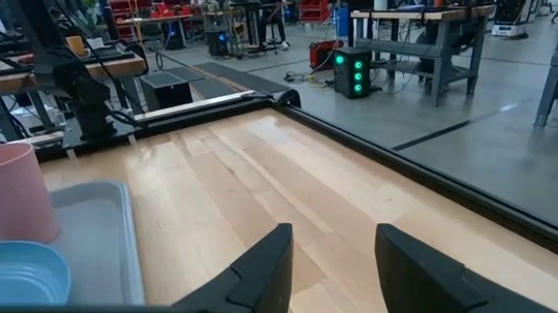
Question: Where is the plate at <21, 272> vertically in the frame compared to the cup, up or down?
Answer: Down

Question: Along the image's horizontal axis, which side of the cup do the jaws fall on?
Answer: Right

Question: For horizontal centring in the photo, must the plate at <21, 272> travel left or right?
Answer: Right

